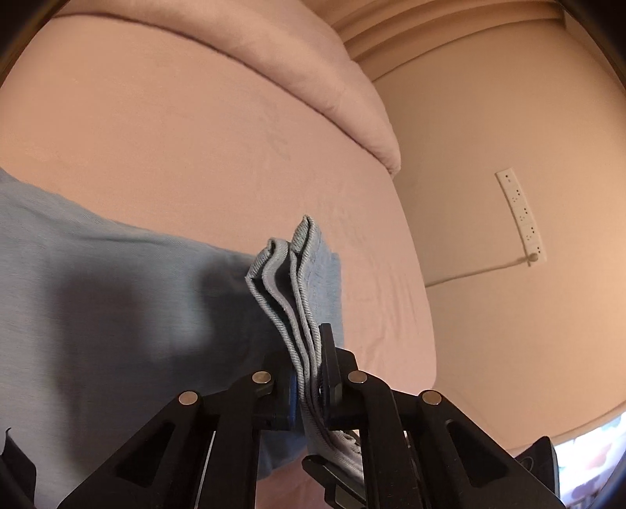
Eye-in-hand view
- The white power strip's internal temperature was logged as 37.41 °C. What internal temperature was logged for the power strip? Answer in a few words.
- 37.41 °C
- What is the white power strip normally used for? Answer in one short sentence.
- It is used to plug several electrical devices into one supply.
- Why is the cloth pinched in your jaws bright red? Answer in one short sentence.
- The cloth in my jaws isn't bright red; it is greyish blue.
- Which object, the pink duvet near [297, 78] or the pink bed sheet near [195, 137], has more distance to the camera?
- The pink duvet.
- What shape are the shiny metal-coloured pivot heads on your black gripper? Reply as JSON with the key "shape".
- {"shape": "round"}
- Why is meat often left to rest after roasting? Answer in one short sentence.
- Resting helps the meat keep more of its juices when it is cut.
